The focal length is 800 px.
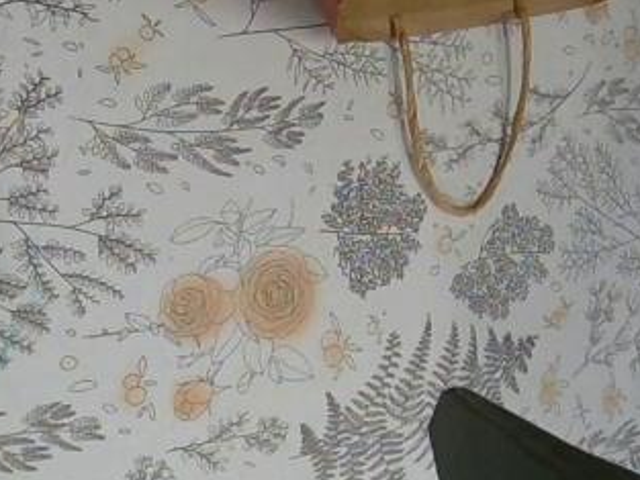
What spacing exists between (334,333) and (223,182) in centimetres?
9.0

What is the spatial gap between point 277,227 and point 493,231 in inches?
5.14

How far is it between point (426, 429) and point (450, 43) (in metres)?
0.187

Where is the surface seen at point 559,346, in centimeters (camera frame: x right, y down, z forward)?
(13.1, 6.0, 45.8)

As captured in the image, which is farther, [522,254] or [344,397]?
[522,254]

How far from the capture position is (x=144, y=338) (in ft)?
1.012

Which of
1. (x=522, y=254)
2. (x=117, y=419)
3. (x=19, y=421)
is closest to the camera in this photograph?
(x=19, y=421)

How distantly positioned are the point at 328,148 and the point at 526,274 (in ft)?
0.482

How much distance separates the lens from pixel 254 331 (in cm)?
33.8

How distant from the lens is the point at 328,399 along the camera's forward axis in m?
0.366

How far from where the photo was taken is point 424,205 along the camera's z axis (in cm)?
38.8

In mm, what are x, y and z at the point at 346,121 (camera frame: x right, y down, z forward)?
(11, -51, 356)

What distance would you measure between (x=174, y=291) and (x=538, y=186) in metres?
0.213

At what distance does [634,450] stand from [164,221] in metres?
0.356

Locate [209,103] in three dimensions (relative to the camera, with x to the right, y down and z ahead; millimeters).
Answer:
(-44, -54, 316)

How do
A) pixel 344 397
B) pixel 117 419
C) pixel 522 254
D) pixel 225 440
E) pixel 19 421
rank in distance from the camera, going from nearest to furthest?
pixel 19 421, pixel 117 419, pixel 225 440, pixel 344 397, pixel 522 254

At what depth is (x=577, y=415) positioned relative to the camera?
475 millimetres

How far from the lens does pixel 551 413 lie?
46.2 cm

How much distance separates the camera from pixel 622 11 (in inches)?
17.99

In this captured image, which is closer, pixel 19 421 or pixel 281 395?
pixel 19 421

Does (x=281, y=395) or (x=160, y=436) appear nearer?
(x=160, y=436)

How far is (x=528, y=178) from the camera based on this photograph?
429mm

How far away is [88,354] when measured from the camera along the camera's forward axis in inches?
11.60
